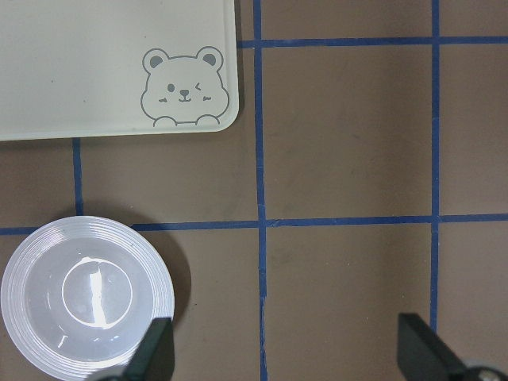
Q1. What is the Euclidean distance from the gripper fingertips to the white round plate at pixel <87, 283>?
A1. Approximately 425 millimetres.

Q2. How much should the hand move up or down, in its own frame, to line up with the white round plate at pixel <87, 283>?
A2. 107 millimetres down.

